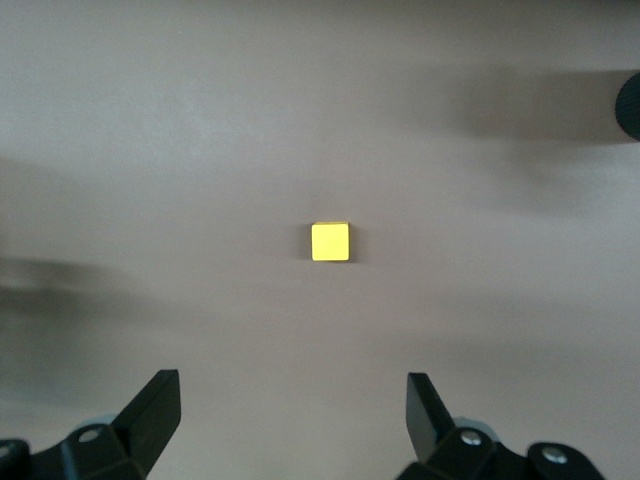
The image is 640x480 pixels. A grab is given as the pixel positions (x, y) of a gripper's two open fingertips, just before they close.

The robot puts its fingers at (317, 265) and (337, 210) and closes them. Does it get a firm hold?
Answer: Yes

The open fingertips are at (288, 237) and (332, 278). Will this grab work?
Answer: No

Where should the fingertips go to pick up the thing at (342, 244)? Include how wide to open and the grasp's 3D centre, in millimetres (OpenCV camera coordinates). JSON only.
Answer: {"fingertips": [[308, 239], [355, 238]], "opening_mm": 68, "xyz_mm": [13, -4, 560]}

